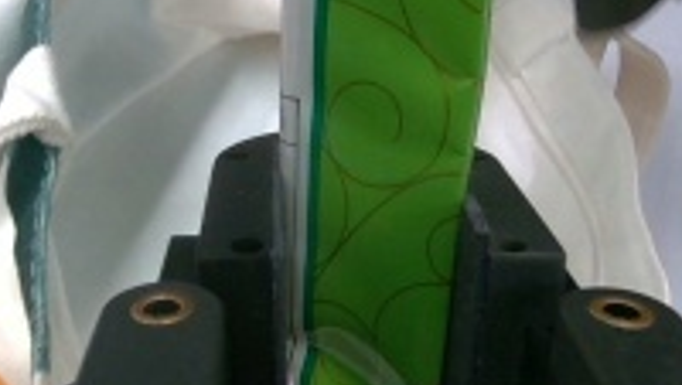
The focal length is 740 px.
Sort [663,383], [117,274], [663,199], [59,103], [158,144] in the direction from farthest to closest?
[663,199]
[158,144]
[117,274]
[59,103]
[663,383]

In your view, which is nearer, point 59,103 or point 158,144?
point 59,103

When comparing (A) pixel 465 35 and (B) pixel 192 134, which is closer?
(A) pixel 465 35

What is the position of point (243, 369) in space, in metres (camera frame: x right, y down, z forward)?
(-0.011, 0.020, 0.083)

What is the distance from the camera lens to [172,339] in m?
0.071

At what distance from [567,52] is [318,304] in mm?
199

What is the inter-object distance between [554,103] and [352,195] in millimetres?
191

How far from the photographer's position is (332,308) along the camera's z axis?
0.093 m

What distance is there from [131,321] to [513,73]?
224 millimetres

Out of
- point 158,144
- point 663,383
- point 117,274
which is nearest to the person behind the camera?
point 663,383

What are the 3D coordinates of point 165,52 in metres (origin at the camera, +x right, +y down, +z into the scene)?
(-0.074, -0.058, 0.307)

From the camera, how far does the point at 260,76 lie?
328 mm

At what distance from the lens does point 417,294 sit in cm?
9.3

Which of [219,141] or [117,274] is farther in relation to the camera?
[219,141]

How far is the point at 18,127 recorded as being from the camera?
0.406ft

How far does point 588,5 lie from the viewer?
6.74 inches

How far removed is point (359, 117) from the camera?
0.286ft

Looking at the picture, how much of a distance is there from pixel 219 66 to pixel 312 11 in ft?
0.801

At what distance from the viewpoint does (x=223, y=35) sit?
0.317 metres

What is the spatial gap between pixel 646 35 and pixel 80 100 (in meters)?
0.303

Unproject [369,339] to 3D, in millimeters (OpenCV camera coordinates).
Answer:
(4, 19, 94)

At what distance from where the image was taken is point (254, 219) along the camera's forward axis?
0.089 m

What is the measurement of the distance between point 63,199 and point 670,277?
0.261m
